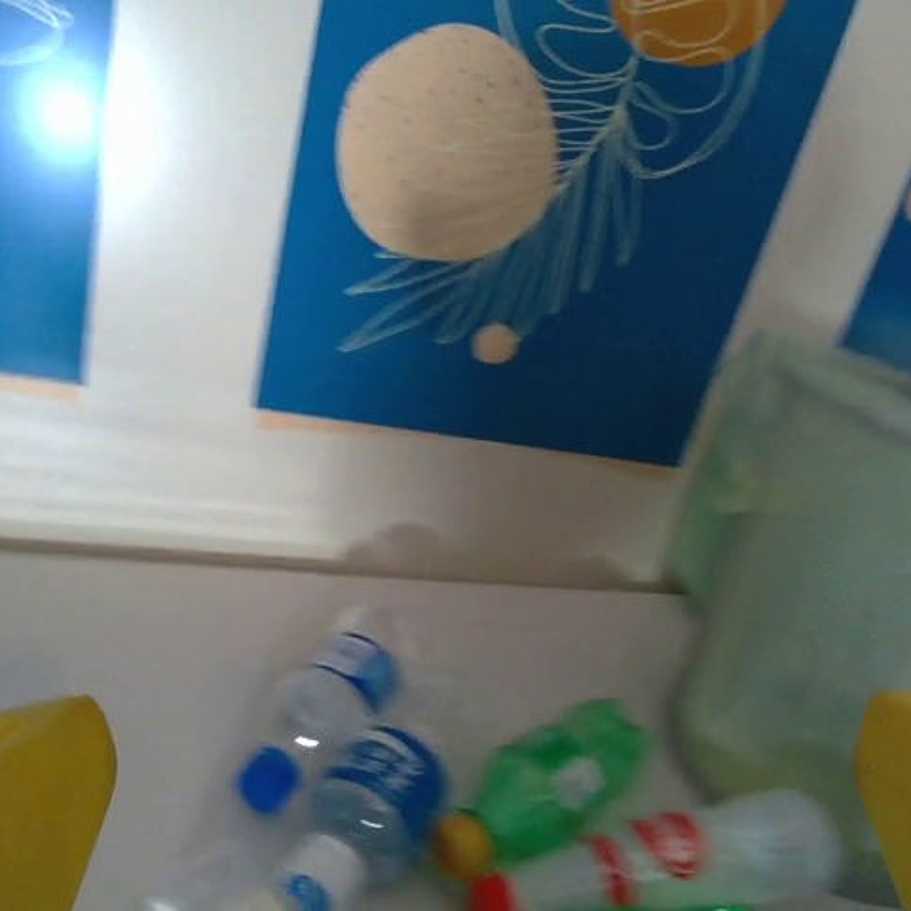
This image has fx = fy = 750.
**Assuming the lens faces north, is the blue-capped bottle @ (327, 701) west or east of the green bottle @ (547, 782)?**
west

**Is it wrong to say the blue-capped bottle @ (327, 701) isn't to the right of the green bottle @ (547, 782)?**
no

